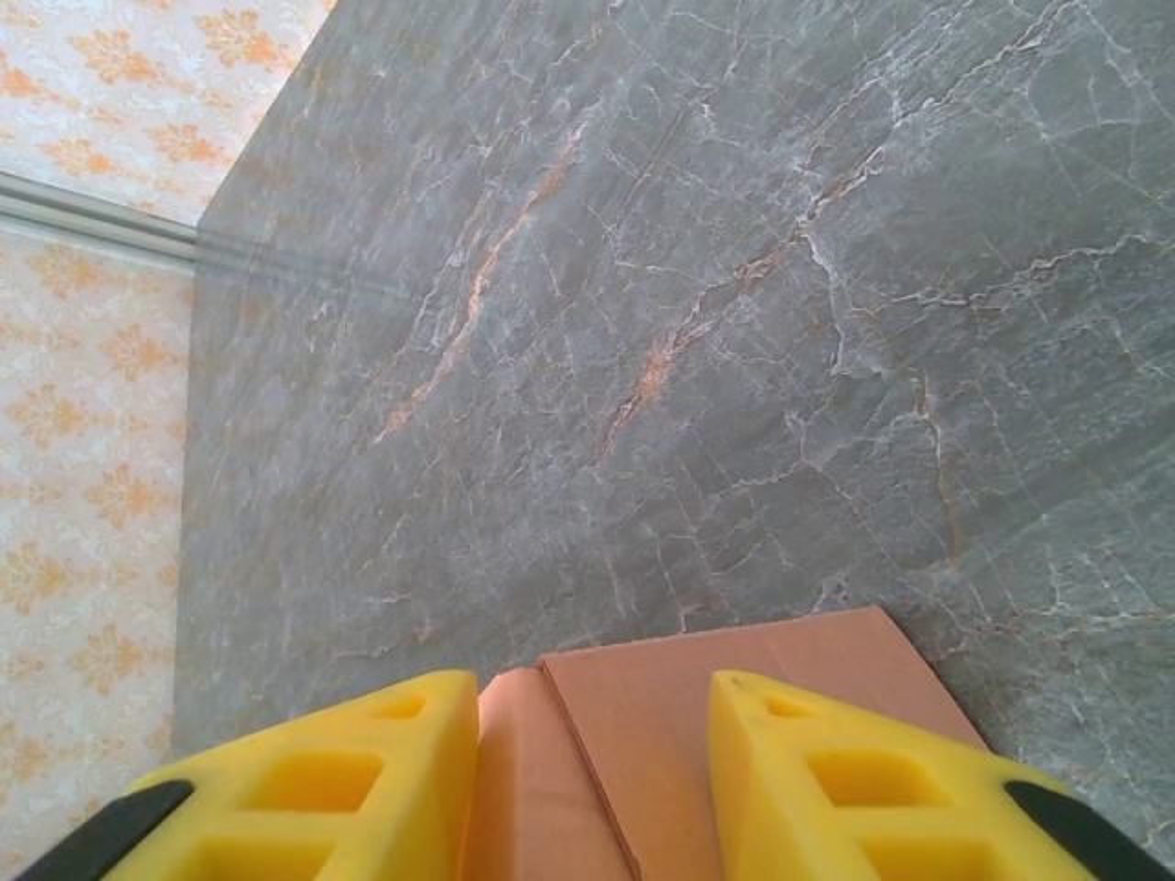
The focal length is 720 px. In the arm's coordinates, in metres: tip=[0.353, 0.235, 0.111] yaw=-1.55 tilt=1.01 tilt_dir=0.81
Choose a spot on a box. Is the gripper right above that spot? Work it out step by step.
Box: pixel (661, 716)
Spot straight below the gripper: (657, 694)
Error right in the picture ≈ -0.001 m
Error up in the picture ≈ -0.004 m
Picture right, in the arm's axes = (cos(yaw), sin(yaw)) = (cos(-1.55), sin(-1.55)) = (0.021, -1.000)
Picture up, in the arm's axes = (-sin(yaw), cos(yaw)) = (1.000, 0.021)
Move = error right × picture right + error up × picture up = -0.001 × (0.021, -1.000) + (-0.004) × (1.000, 0.021) = (-0.004, 0.001) m
New position = tip + move = (0.353, 0.235) + (-0.004, 0.001) = (0.349, 0.236) m
Distance to move = √((-0.004)² + 0.001²) = 0.004 m
Lined up (within 0.02 m)? 0.004 < 0.02, so yes
